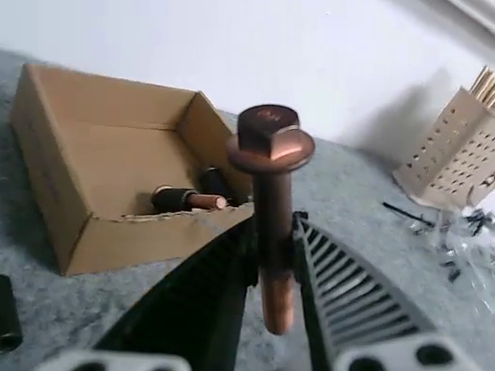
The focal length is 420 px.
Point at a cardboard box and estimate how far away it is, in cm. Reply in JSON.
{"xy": [50, 167], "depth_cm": 25.2}
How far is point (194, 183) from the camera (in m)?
0.37
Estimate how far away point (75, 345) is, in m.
0.21
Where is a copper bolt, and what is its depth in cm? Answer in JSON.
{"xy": [272, 160], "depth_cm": 10.8}
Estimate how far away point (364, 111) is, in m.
0.62
